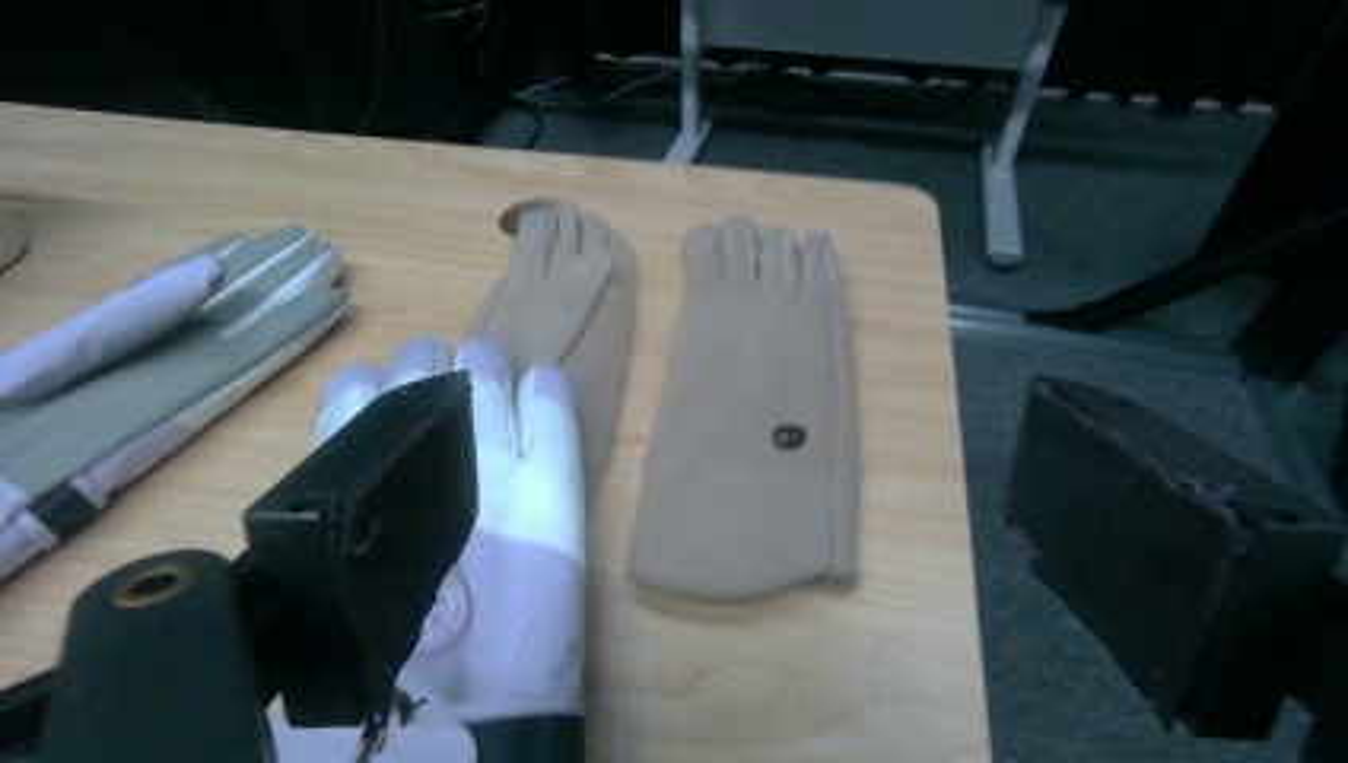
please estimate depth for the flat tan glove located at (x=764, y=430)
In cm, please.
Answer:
30.1 cm
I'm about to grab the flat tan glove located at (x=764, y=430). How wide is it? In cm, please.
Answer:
8.5 cm
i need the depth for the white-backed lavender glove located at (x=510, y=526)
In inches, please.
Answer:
9.3 in
